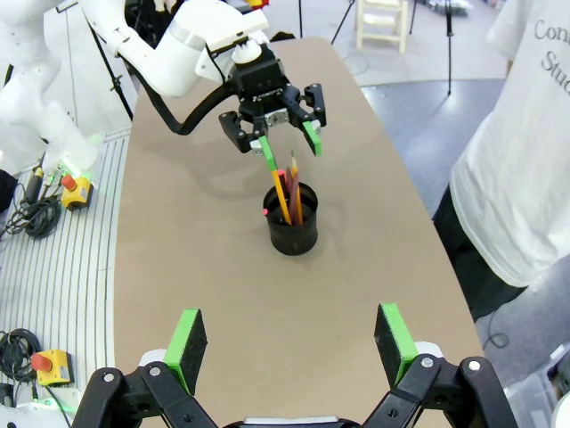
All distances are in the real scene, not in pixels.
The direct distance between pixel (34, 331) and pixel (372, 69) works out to 2.715m.
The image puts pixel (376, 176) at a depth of 0.616m.
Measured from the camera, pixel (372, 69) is 2.389m away.
